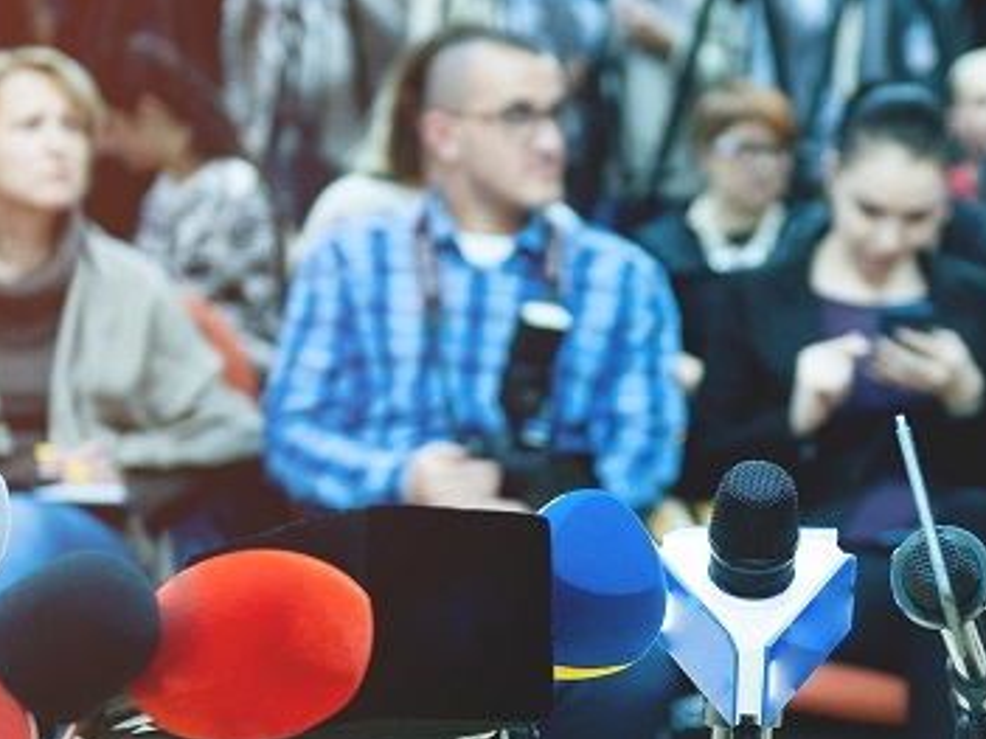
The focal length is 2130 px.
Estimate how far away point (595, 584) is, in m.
1.800
